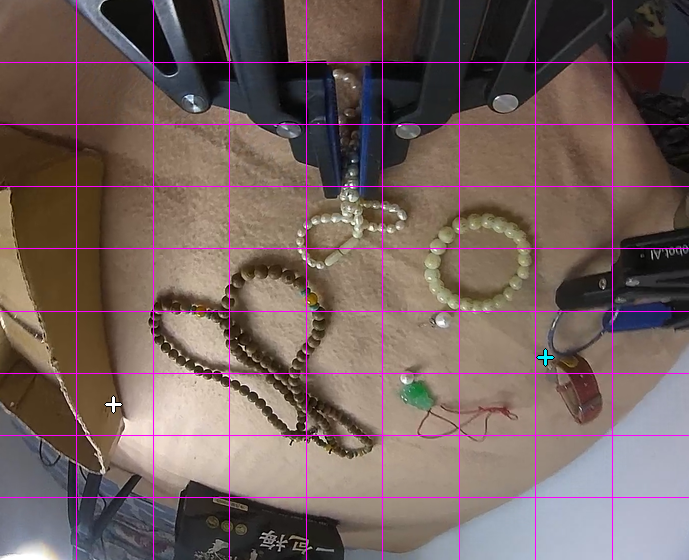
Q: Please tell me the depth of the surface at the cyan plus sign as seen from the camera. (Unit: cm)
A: ~19.2 cm
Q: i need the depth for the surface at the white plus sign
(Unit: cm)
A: ~18.6 cm
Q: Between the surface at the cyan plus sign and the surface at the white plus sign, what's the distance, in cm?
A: ~33.9 cm
